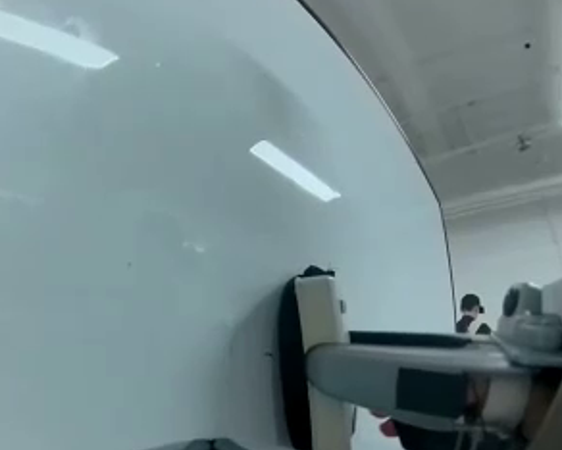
What's the camera's distance to the eraser at (322, 312)?
Options: 10.4 cm | 15.8 cm
15.8 cm
For this image, is the camera closer to point (262, 320) or not, when compared with point (332, 183)?
Options: Yes | No
Yes
Find which of point (77, 60) and point (281, 235) lies farther from the camera.
Options: point (77, 60) | point (281, 235)
point (281, 235)
How far back from the lens is point (420, 97)?
Options: 214.4 cm | 399.2 cm
214.4 cm
